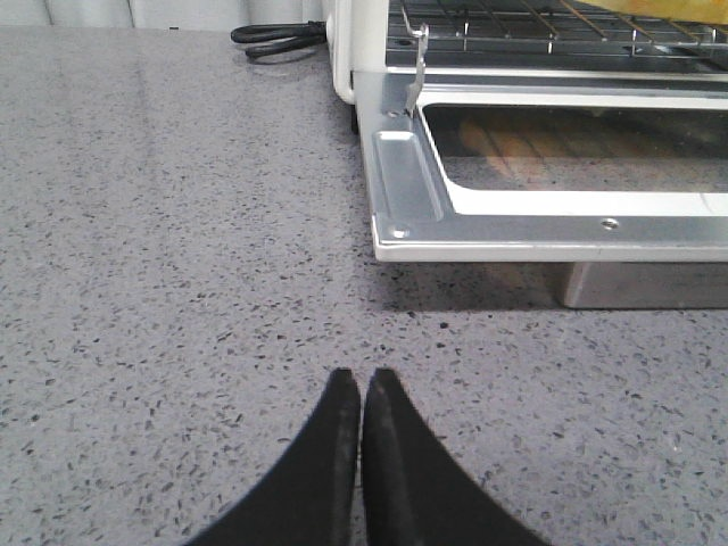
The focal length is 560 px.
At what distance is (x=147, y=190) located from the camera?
0.930 ft

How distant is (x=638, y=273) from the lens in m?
0.204

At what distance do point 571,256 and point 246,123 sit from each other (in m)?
0.238

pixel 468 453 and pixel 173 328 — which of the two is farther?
pixel 173 328

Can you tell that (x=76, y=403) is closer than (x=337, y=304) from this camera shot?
Yes

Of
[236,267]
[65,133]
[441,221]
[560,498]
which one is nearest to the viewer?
[560,498]

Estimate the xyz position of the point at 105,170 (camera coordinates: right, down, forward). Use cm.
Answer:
(-13.8, -4.3, 30.1)

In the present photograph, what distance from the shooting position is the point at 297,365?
0.616ft

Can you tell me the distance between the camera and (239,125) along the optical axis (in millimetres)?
357

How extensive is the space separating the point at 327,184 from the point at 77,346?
14.5 centimetres

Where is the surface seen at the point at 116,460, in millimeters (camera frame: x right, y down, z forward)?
(-69, 58, 157)

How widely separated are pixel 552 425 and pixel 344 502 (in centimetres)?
12.0

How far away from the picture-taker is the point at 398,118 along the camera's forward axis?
26.9cm

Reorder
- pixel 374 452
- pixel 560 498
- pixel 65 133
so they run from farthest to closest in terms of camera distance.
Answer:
1. pixel 65 133
2. pixel 560 498
3. pixel 374 452

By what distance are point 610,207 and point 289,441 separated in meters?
0.143

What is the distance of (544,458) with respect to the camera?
0.529ft

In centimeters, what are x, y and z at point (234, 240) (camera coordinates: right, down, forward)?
(-5.7, -0.4, 24.8)

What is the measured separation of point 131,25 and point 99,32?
3.5 centimetres

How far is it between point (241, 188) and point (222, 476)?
0.543ft

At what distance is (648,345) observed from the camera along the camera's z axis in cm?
20.1

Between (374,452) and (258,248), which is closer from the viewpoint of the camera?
(374,452)

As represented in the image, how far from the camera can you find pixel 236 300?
0.703 ft

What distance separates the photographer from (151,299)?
0.214m
